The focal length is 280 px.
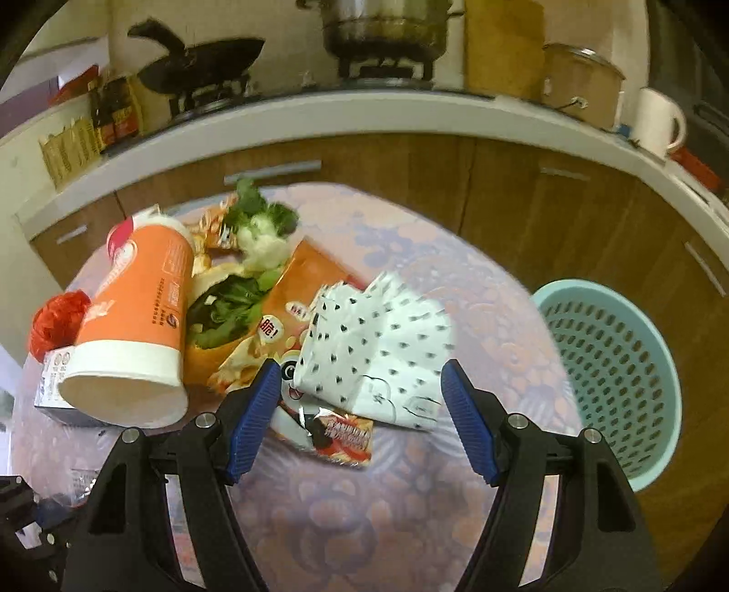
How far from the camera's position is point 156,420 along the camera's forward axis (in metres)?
0.098

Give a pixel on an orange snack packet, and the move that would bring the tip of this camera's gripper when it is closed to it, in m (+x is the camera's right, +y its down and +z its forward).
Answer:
(310, 292), offset (-0.030, -0.039, 0.023)

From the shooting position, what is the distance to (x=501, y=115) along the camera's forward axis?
30.3 centimetres

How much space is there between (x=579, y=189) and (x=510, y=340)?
0.467 metres

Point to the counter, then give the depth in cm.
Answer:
(410,524), 10.3 cm

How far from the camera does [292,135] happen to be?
0.310m

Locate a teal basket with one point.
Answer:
[611, 364]

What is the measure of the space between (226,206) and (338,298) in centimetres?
20.3

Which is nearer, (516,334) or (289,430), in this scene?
(289,430)

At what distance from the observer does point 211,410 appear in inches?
5.61

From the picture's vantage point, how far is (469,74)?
2.091 feet

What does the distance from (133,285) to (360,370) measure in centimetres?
12.0

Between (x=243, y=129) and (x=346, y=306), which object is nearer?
(x=346, y=306)

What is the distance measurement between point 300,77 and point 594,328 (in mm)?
960

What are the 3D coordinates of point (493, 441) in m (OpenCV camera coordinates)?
(0.035, 0.039, 0.063)

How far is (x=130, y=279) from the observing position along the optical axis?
10.0 cm

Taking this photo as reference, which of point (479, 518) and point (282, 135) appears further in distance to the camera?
point (282, 135)

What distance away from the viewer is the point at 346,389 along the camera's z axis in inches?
5.04

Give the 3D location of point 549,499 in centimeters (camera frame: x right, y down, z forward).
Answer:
(10.4, 11.4, 9.9)

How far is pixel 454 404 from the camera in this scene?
3.64 inches

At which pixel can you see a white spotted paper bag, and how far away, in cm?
[378, 346], 14.7 cm
